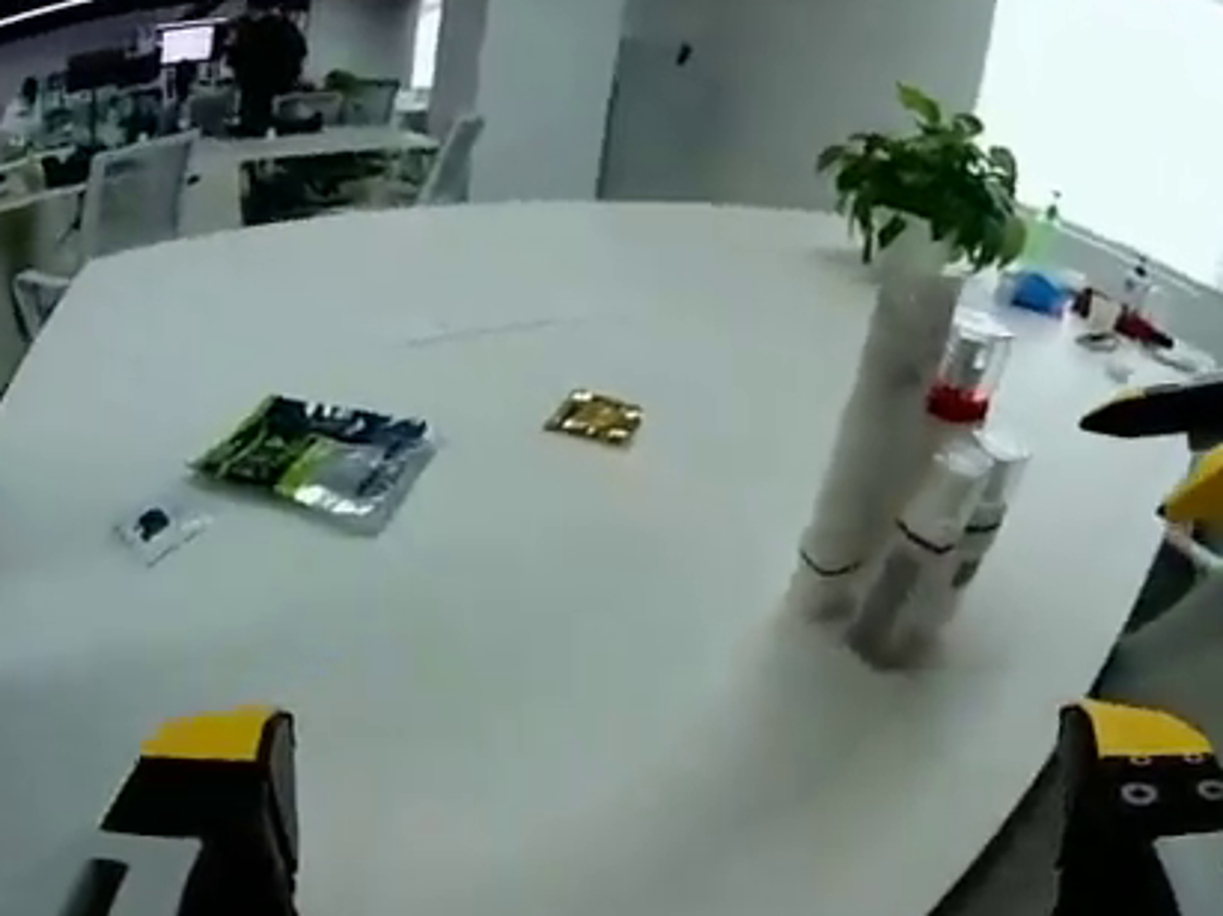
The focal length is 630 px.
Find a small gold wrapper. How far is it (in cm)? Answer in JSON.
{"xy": [587, 414], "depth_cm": 47.9}
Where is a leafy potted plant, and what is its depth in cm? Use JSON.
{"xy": [923, 179], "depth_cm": 93.6}
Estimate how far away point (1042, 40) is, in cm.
186.7
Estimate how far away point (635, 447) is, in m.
0.454
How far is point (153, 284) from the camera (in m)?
0.605
